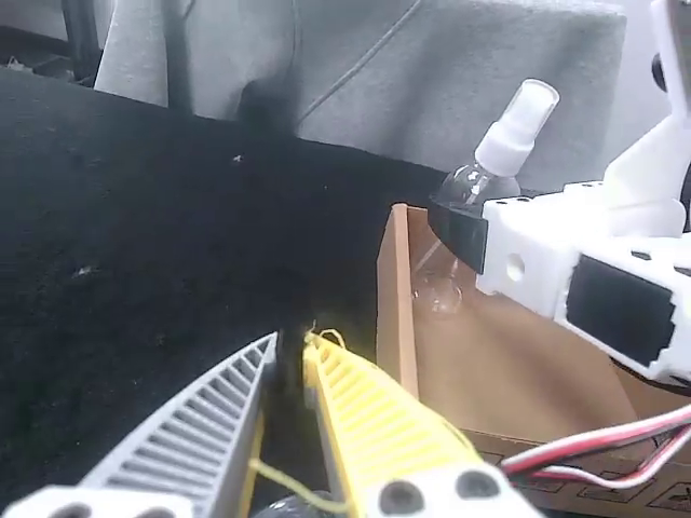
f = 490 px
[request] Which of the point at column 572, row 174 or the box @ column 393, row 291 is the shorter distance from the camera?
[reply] the box @ column 393, row 291
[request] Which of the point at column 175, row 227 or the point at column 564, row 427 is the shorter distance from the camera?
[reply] the point at column 564, row 427
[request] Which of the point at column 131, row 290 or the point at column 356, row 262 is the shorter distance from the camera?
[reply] the point at column 131, row 290
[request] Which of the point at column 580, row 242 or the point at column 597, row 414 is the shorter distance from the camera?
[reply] the point at column 580, row 242
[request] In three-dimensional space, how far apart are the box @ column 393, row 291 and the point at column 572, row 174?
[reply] 39.2 cm
